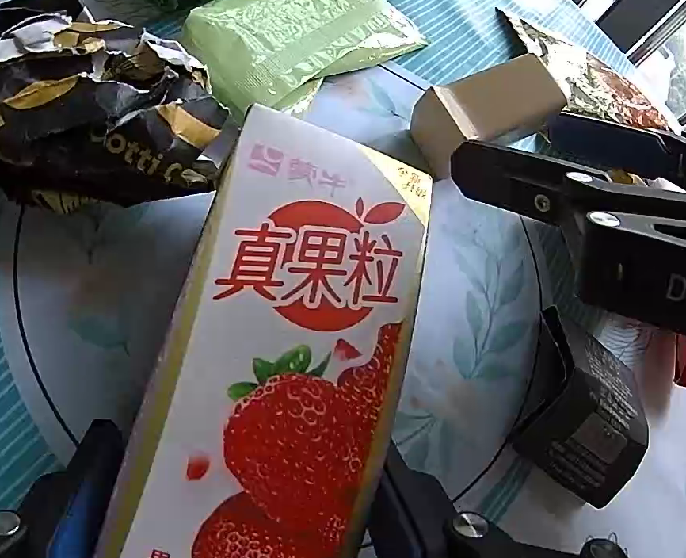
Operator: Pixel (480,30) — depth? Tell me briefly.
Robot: Somewhere near 24.1 centimeters.
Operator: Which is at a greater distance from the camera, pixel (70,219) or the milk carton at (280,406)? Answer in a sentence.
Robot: Pixel (70,219) lies farther out.
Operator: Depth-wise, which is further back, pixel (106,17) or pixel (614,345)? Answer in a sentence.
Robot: Pixel (614,345) is further.
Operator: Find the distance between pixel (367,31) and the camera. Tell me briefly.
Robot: 18.3 centimeters or so.
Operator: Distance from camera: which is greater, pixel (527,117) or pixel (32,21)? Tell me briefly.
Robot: pixel (527,117)
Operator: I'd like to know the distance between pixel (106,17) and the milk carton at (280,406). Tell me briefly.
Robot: Approximately 17.0 centimeters.
